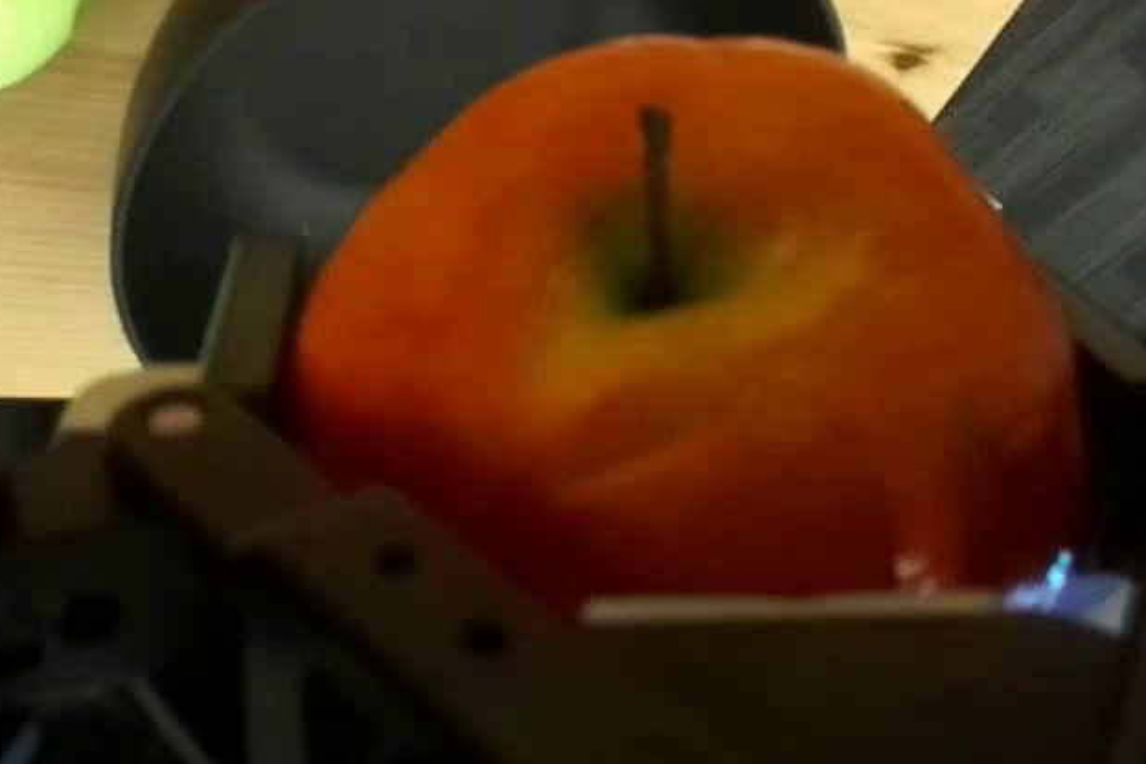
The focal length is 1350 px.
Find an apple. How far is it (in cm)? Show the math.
Location: (679, 345)
Opposite edges: (295, 339), (1052, 299)
Apparent size = √((1052 − 295)² + (339 − 299)²) = 758 px
True size ≈ 7.0 cm
Depth = focal length × true size / apparent size = 1350 × 7.0 / 758 = 12.5 cm
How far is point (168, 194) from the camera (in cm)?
32.4
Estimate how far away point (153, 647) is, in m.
0.106
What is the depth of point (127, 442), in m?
0.111
